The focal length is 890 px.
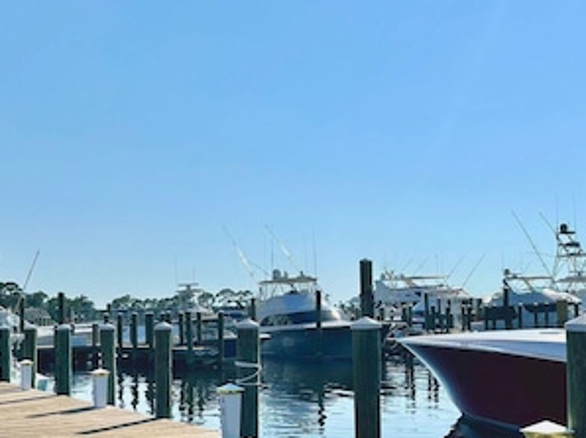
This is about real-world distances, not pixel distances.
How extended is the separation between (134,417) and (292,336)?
124 ft

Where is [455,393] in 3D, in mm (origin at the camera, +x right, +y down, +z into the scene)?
(3428, 3711, 18489)

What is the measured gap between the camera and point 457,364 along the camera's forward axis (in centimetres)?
1792

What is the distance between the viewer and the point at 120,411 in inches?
547

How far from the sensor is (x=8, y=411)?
563 inches

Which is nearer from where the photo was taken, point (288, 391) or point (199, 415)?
point (199, 415)

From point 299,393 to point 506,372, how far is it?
62.8 ft

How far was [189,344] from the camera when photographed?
147ft

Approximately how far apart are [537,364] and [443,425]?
8.78 m

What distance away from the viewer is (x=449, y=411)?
2706 centimetres

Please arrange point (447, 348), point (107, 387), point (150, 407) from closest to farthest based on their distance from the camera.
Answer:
point (107, 387), point (447, 348), point (150, 407)

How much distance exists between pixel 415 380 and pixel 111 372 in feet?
78.7

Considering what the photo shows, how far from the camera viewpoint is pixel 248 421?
11.1 m

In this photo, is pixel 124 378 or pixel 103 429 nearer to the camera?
pixel 103 429

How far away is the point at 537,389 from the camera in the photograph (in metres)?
15.6

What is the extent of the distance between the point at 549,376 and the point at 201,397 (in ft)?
70.5

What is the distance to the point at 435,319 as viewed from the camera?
56410 mm

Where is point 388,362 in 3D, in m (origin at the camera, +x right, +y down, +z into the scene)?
(5.54, 8.37, 50.93)

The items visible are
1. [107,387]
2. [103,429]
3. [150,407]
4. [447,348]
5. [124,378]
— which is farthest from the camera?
[124,378]

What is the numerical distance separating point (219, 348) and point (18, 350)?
16.8 metres

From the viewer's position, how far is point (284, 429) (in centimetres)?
2442

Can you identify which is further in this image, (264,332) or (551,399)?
(264,332)

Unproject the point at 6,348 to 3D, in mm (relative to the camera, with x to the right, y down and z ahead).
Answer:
(-7380, 3371, 22776)
